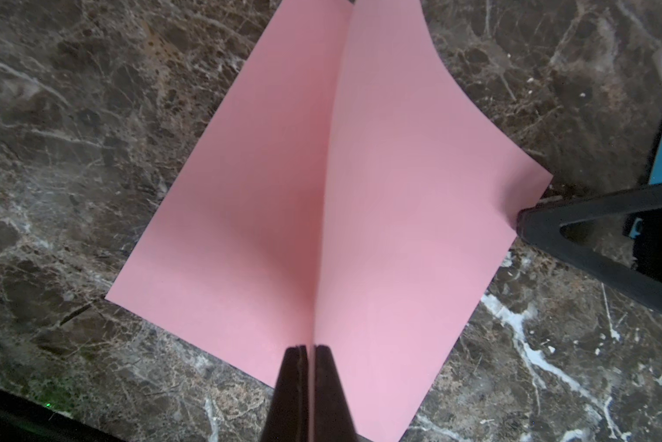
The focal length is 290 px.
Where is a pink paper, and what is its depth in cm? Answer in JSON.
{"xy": [253, 203], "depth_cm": 15.7}
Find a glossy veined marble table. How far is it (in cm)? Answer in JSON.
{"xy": [26, 113], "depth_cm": 13.6}
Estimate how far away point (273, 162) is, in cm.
15.8
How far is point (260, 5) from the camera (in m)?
0.150
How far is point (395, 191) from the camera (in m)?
0.173
